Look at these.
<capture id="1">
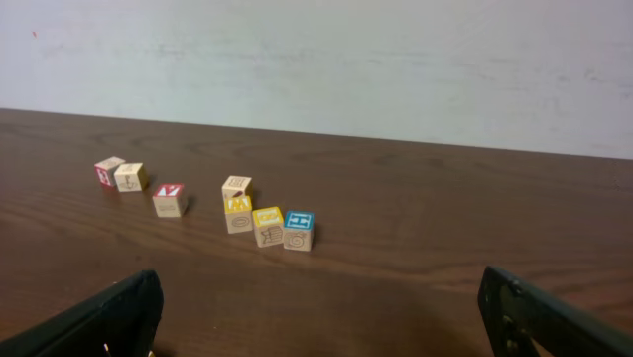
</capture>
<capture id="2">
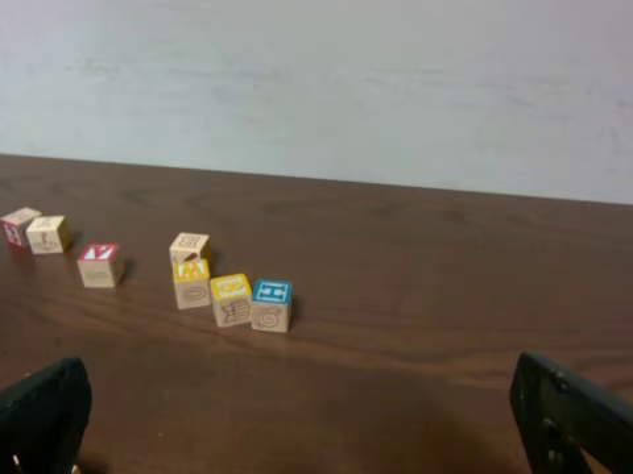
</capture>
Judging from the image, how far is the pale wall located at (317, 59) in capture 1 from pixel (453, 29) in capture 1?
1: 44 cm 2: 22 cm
2
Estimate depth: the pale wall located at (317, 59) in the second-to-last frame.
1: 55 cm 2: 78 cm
1
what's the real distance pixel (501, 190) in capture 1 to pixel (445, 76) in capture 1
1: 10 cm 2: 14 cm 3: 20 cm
3
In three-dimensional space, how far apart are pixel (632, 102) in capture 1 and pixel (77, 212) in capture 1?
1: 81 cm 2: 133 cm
1
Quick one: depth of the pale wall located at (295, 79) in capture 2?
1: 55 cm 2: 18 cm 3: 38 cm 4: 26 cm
1
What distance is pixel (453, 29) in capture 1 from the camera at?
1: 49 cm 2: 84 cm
1
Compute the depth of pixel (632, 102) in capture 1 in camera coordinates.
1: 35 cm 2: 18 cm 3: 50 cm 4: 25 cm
3
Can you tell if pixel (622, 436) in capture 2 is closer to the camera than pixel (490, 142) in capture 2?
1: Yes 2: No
1
